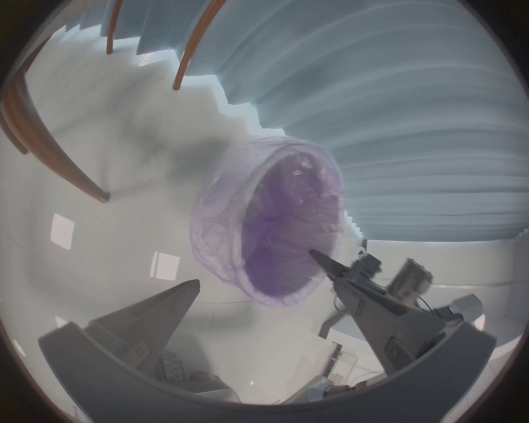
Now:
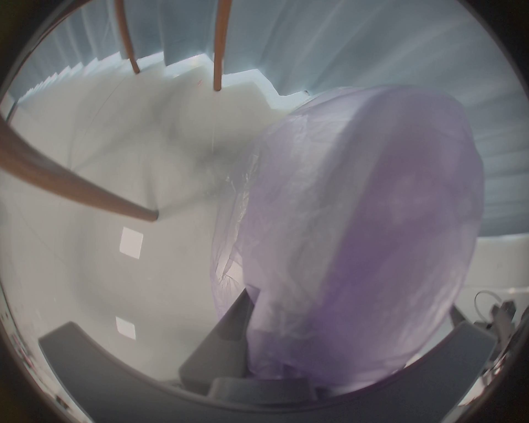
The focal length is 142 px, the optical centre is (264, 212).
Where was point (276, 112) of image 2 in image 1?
[222, 117]
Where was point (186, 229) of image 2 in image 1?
[133, 212]
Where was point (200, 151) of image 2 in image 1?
[151, 144]
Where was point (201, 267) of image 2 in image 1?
[144, 246]
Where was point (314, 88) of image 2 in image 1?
[259, 102]
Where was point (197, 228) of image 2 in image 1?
[143, 211]
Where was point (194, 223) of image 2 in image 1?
[140, 207]
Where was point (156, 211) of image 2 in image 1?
[108, 194]
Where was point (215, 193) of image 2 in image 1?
[160, 182]
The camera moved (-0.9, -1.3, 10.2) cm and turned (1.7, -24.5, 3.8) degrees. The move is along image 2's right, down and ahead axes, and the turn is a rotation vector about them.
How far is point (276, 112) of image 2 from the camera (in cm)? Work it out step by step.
Same point in image 1: (222, 117)
Lens distortion: too large to triangulate
Estimated depth ~ 41.8 cm
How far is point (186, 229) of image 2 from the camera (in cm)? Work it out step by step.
Same point in image 1: (133, 212)
Lens distortion: too large to triangulate
Estimated depth ~ 31.8 cm
